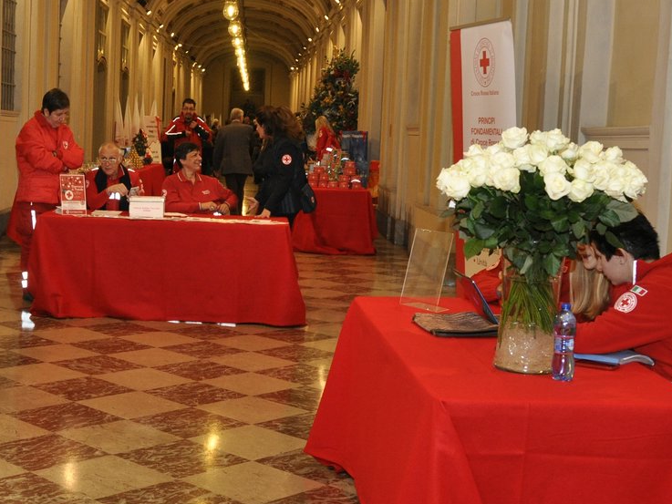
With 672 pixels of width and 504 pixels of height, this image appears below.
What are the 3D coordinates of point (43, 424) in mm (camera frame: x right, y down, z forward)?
(-1345, 795, 4816)

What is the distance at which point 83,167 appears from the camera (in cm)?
885

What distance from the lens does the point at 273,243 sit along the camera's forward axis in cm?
742

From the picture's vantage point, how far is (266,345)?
694 centimetres

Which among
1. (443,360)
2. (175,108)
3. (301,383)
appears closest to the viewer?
(443,360)

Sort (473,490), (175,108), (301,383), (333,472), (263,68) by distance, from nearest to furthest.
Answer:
(473,490)
(333,472)
(301,383)
(175,108)
(263,68)

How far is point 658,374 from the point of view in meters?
3.29

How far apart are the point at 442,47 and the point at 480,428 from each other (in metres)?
8.81

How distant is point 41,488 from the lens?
13.0ft

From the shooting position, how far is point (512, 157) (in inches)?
116

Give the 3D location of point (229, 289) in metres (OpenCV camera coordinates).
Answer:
(-0.75, 0.26, 7.48)

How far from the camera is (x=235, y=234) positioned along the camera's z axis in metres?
7.35

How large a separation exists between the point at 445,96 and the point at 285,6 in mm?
19803

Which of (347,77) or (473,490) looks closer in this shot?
(473,490)

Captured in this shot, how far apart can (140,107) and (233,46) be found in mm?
18516

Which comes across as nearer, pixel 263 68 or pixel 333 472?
pixel 333 472

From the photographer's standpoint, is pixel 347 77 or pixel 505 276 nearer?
pixel 505 276

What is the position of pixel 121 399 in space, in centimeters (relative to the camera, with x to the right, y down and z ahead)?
(-108, 75, 534)

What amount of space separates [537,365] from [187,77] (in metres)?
36.6

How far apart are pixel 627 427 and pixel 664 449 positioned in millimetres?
109

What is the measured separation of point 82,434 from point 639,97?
3.46 metres

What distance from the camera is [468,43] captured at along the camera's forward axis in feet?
23.6

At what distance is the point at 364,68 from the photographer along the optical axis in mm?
18409
